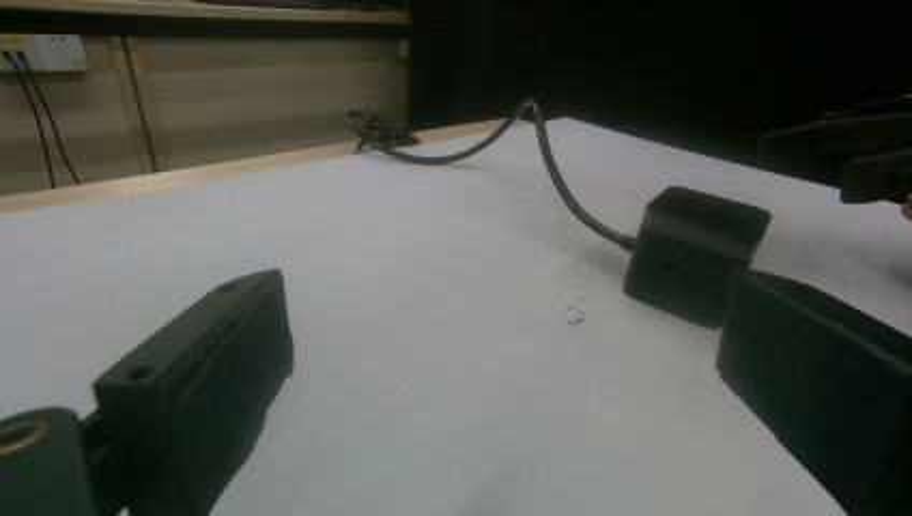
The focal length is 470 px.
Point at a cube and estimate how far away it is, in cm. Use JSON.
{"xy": [697, 252], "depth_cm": 24.7}
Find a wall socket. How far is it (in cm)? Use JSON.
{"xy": [44, 50], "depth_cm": 103.7}
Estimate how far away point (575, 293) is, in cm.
28.1
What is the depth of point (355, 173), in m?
0.43
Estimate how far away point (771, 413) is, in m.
0.08
